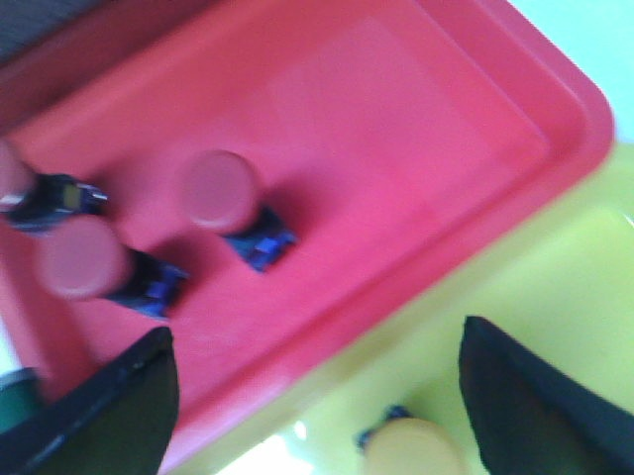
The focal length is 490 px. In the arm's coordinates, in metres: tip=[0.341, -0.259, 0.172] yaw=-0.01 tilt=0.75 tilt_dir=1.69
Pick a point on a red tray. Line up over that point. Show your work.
Red tray: pixel (406, 128)
Where the gripper would land: (360, 395)
Gap right in the picture ~ 0.035 m
Gap up in the picture ~ 0.151 m
Picture right, in the arm's axes = (cos(yaw), sin(yaw)) = (cos(-0.01), sin(-0.01)) = (1.000, -0.010)
Picture up, in the arm's axes = (-sin(yaw), cos(yaw)) = (0.010, 1.000)
Move = gap right * picture right + gap up * picture up = 0.035 * (1.000, -0.010) + 0.151 * (0.010, 1.000) = (0.037, 0.151) m
Goal = tip + move = (0.341, -0.259) + (0.037, 0.151) = (0.378, -0.108) m
Distance to move = sqrt(0.037**2 + 0.151**2) = 0.155 m
Already lined up (within 0.02 m)? 0.155 >= 0.02, so no
